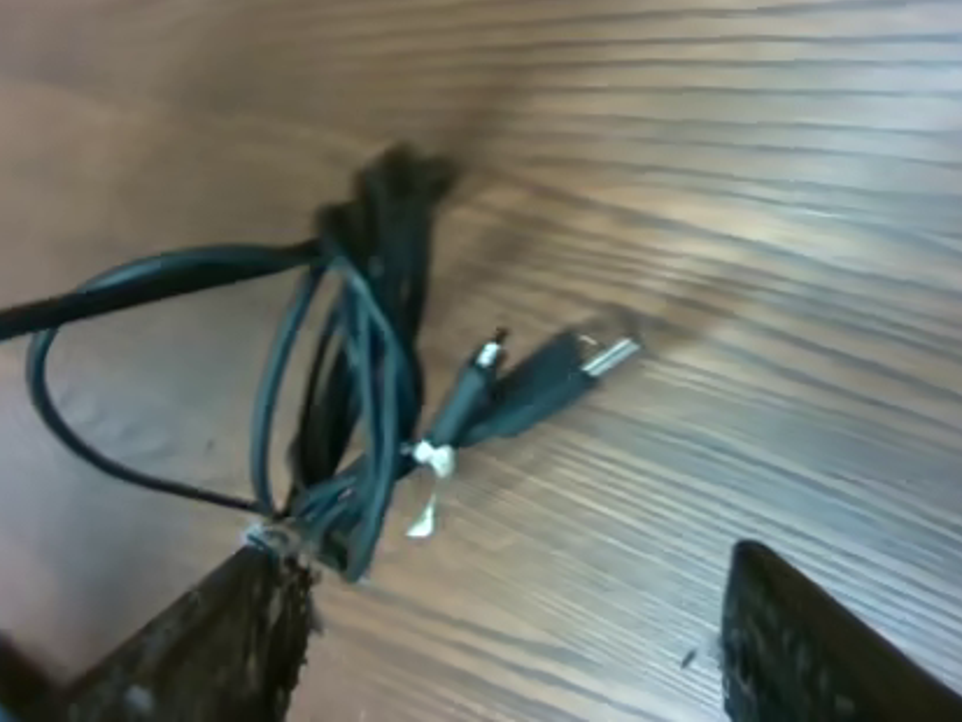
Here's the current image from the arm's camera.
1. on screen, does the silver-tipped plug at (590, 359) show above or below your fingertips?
In the photo, the silver-tipped plug at (590, 359) is above the fingertips.
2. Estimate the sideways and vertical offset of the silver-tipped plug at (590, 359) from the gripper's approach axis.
It's 2.0 cm to the right and 4.9 cm down.
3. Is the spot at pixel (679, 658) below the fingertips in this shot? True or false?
True.
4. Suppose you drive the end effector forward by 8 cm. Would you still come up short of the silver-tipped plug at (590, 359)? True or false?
True
